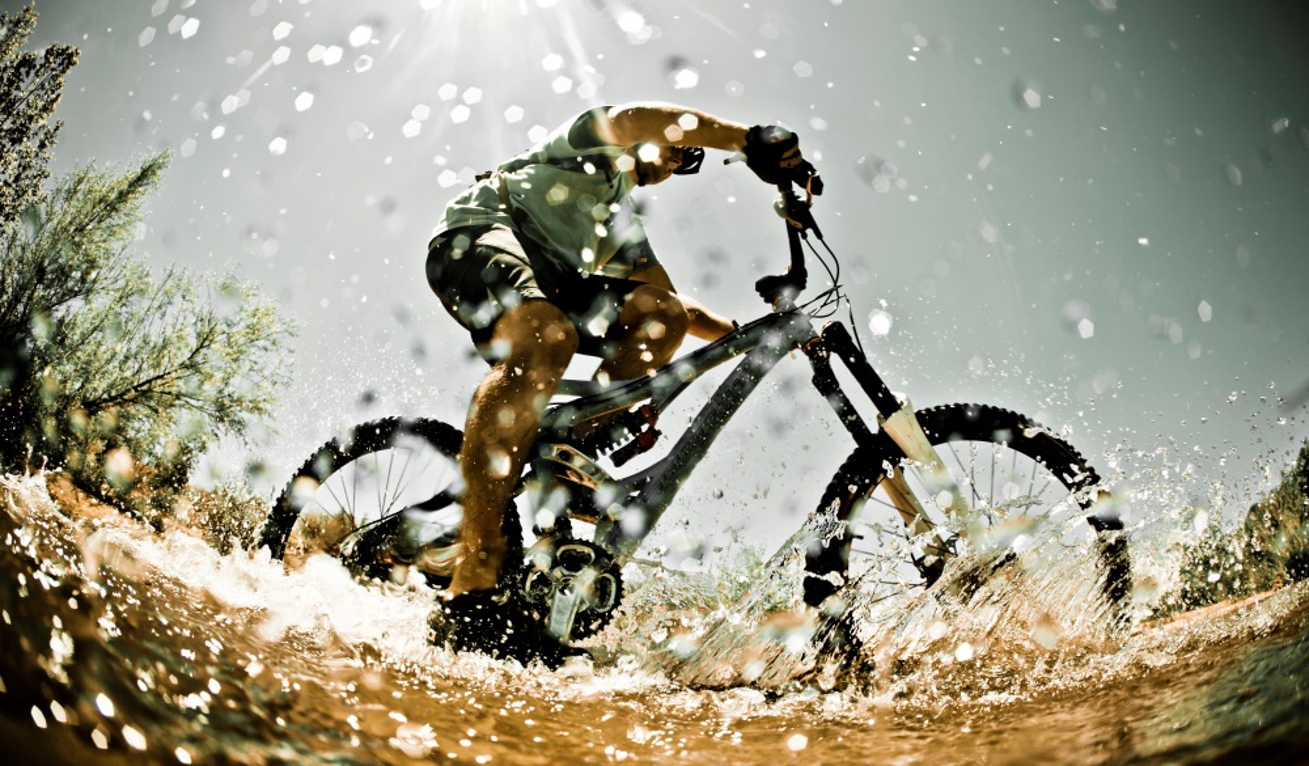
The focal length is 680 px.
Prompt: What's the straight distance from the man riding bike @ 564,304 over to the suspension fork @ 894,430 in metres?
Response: about 0.75 meters

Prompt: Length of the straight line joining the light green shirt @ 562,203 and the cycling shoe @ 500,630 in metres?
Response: about 0.88 meters

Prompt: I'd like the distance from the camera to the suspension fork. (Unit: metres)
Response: about 1.42 meters

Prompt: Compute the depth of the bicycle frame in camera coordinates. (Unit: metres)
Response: about 1.43 meters

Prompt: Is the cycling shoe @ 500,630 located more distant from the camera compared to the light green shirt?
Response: no

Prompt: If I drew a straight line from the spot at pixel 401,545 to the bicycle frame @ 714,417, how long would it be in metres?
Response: about 0.74 meters

